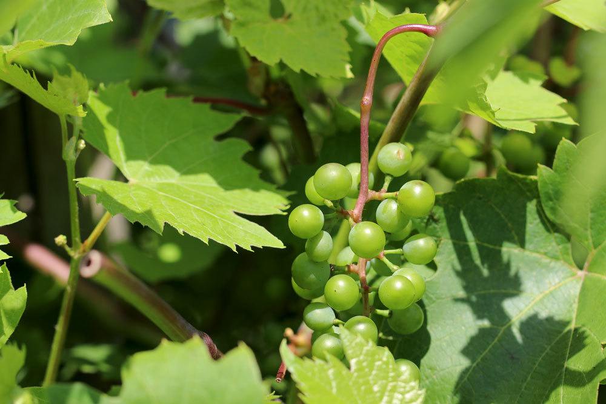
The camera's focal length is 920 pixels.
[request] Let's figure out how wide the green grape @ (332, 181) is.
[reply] About 1.4 centimeters
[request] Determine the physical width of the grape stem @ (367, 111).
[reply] About 0.4 centimeters
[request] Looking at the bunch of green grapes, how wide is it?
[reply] About 5.2 centimeters
